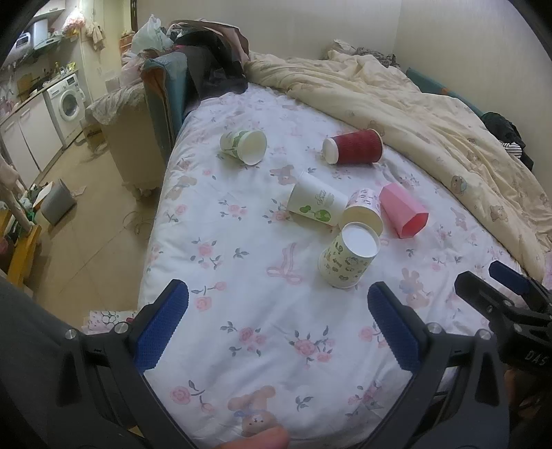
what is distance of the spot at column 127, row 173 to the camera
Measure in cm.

81.0 cm

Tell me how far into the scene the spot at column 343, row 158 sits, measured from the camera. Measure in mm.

440 mm

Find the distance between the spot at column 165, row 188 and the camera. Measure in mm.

366 mm

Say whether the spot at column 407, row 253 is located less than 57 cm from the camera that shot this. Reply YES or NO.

YES

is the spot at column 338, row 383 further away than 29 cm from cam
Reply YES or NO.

NO

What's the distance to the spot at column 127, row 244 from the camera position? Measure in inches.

31.9 in

